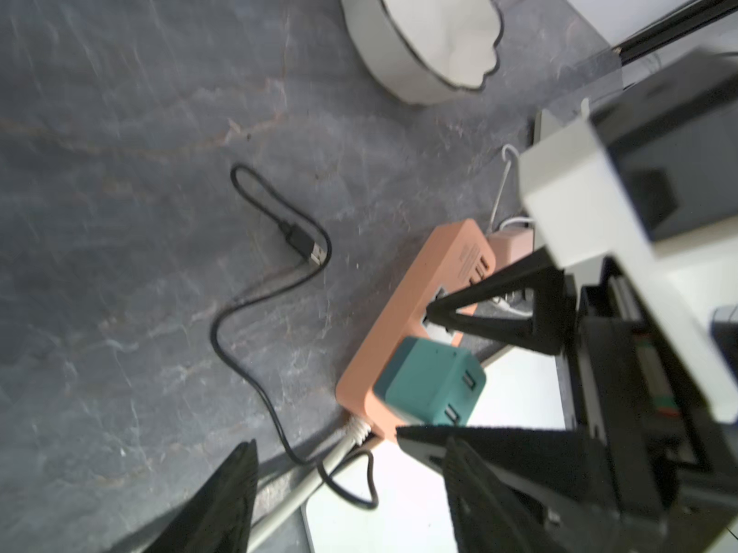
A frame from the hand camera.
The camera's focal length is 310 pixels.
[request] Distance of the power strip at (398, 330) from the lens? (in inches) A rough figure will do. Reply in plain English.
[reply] Depth: 8 in.
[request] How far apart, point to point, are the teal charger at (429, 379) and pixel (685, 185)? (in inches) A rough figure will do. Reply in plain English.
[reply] Straight line: 5 in.
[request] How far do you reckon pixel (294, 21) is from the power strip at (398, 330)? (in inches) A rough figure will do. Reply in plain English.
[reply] 8 in
